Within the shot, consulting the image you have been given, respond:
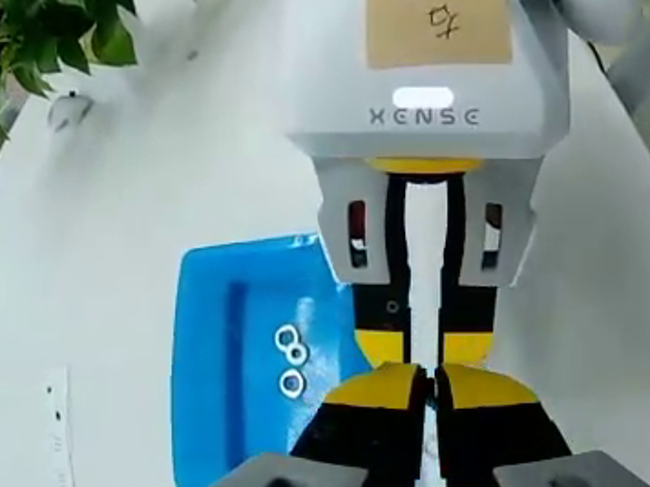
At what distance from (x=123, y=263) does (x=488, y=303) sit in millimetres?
347

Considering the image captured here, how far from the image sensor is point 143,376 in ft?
0.98

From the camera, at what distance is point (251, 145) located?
14.23 inches

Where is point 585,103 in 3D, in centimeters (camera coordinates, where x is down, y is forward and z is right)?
(-11.9, 26.0, 22.0)

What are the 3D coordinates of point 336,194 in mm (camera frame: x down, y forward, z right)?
(-18, 144, 4)

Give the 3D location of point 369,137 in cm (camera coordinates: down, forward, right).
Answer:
(-1.9, 6.7, 0.8)

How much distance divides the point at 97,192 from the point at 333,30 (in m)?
0.47

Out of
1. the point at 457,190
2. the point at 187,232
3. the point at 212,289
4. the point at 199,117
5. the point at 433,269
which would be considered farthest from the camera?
the point at 199,117

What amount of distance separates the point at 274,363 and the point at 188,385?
6.3cm

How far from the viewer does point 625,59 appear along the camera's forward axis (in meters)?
0.24

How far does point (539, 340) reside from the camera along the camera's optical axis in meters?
0.21

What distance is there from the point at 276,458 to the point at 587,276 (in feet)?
0.76

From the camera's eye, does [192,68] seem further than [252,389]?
Yes

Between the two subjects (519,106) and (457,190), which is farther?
(457,190)

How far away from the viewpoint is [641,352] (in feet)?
0.58

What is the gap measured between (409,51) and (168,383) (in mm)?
309

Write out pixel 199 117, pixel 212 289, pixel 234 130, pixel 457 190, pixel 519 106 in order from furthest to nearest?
pixel 199 117 > pixel 234 130 > pixel 212 289 > pixel 457 190 > pixel 519 106

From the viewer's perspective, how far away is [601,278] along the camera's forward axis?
20.6cm

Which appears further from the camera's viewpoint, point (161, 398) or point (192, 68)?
point (192, 68)

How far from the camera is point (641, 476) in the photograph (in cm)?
14.6

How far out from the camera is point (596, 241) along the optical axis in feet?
0.71

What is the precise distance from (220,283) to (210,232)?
66mm

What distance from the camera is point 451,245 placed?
0.14 meters
